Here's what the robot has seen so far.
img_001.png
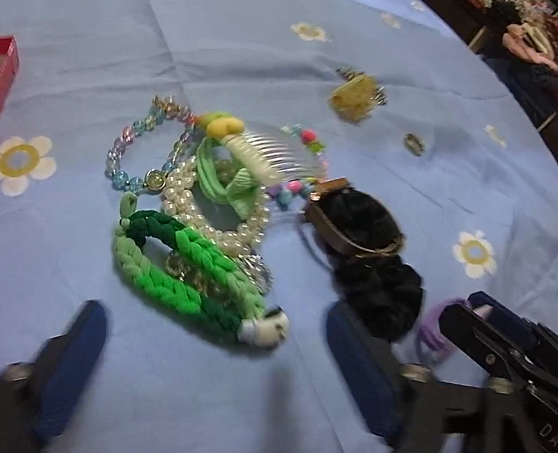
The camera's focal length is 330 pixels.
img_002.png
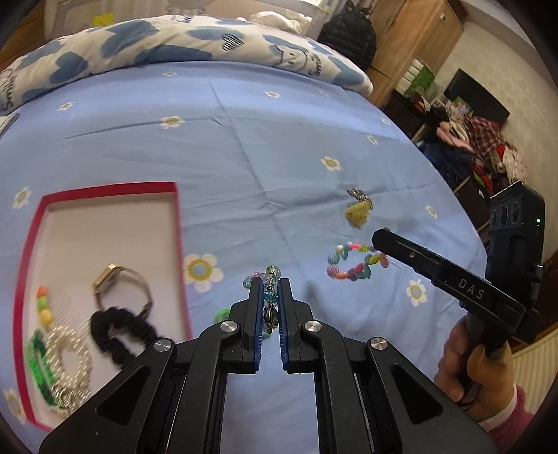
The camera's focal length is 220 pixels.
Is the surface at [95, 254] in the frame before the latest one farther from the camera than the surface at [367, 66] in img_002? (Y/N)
N.

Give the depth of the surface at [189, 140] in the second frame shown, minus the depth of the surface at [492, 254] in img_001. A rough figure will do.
89mm.

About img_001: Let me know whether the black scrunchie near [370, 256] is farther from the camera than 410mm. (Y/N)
N.

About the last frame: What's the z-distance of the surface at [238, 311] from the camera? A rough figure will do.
92mm.

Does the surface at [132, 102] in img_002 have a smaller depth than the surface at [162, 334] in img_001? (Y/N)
N.

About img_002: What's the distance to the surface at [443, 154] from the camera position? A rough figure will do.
1303mm.

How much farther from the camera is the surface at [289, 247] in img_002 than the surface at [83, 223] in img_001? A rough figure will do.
130mm.

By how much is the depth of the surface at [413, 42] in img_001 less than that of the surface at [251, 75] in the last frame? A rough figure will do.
95mm.

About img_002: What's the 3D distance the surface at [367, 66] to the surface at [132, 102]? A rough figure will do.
2275mm.

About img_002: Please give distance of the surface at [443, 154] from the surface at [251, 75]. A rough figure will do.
1716mm.

